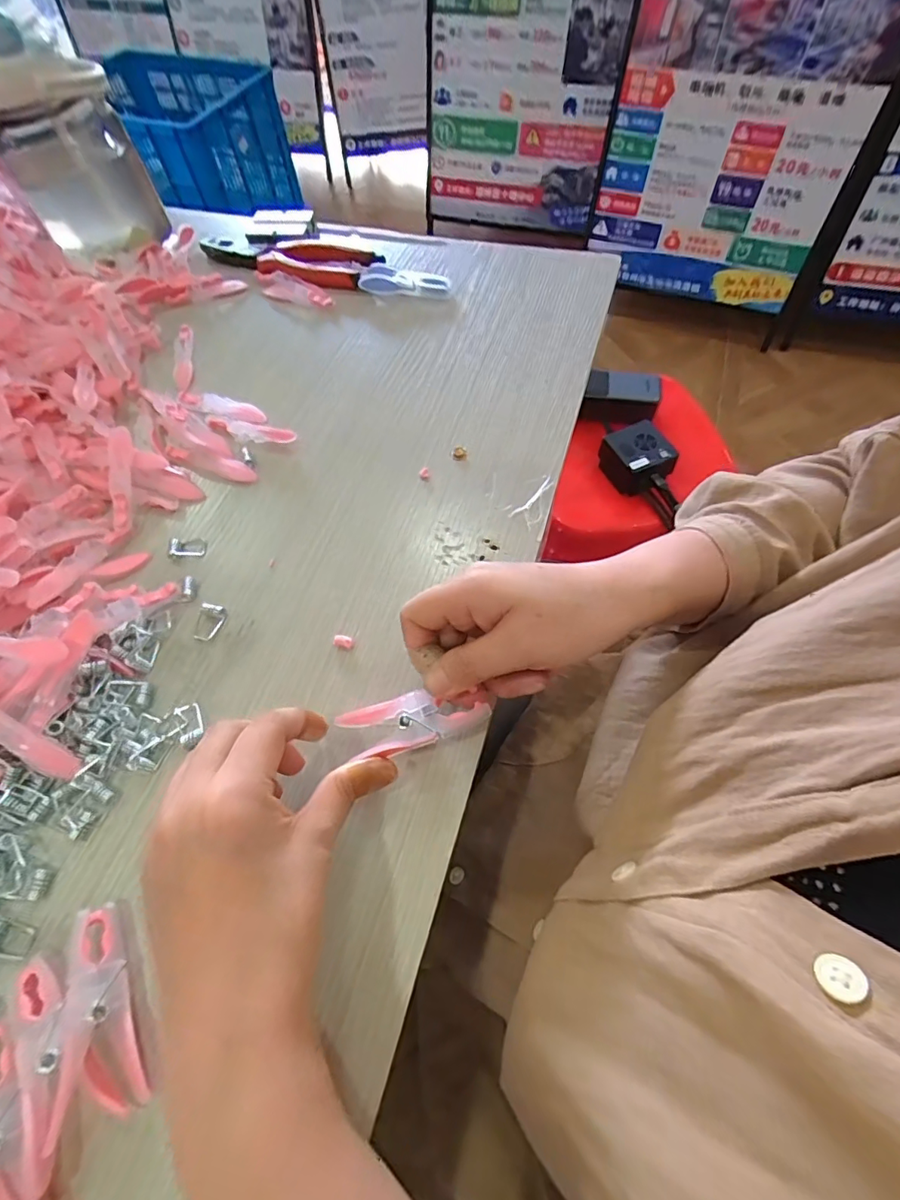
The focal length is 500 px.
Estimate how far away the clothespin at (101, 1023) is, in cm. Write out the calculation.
Edge pixels: (90, 910), (120, 1117)
Actual span ≈ 9.2 cm
Span in pixels = √((120 - 90)² + (1117 - 910)²) = 209 px
Depth = focal length × actual span / span in pixels = 500 × 9.2 / 209 = 22.0 cm
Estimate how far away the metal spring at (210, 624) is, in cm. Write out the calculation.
Edge pixels: (215, 603), (205, 642)
Actual span ≈ 2.5 cm
Span in pixels = √((215 - 205)² + (642 - 603)²) = 40 px
Depth = focal length × actual span / span in pixels = 500 × 2.5 / 40 = 31.2 cm
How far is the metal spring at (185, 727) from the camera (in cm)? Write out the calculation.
Edge pixels: (188, 704), (188, 751)
Actual span ≈ 2.7 cm
Span in pixels = 751 - 704 = 47 px
Depth = focal length × actual span / span in pixels = 500 × 2.7 / 47 = 28.7 cm
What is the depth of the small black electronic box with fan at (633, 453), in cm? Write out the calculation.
Edge pixels: (605, 476), (667, 438)
Actual span ≈ 9.8 cm
Span in pixels = √((667 - 605)² + (476 - 438)²) = 73 px
Depth = focal length × actual span / span in pixels = 500 × 9.8 / 73 = 67.1 cm
